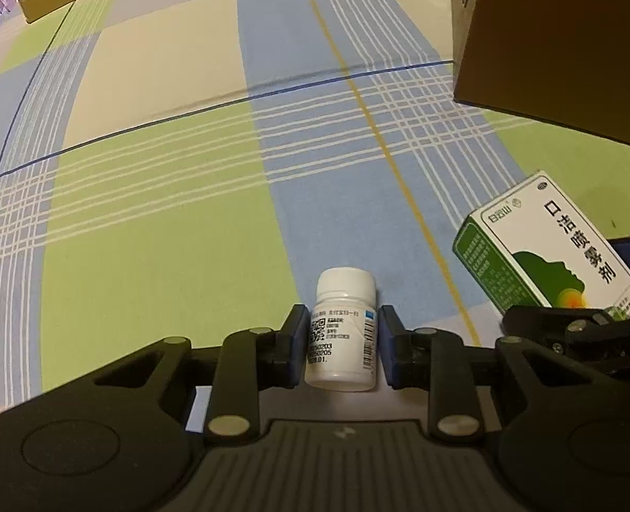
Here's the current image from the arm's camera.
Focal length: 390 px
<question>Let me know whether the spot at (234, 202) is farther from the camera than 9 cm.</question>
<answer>Yes</answer>
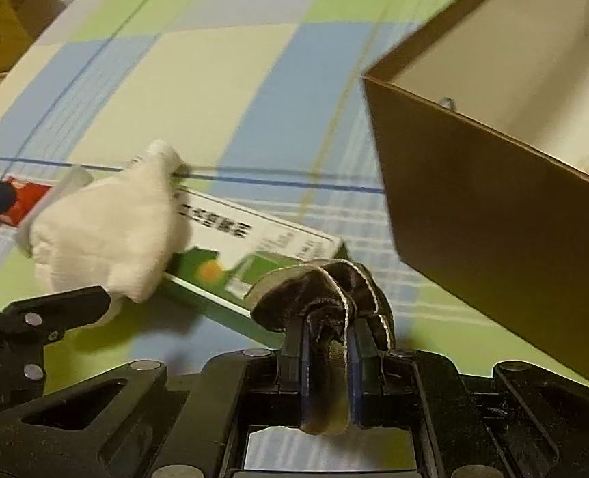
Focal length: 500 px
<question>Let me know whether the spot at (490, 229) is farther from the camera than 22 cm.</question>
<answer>No</answer>
